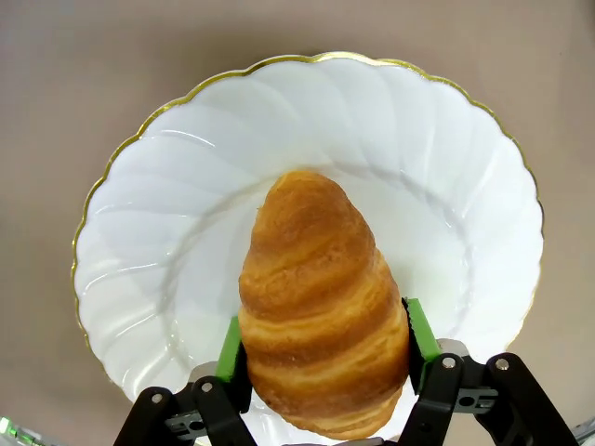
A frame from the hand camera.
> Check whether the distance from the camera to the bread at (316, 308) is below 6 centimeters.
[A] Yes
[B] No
B
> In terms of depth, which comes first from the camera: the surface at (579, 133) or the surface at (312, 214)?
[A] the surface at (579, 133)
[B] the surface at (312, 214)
B
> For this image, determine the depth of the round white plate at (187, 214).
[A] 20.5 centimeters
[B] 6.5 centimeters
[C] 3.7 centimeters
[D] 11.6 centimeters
D
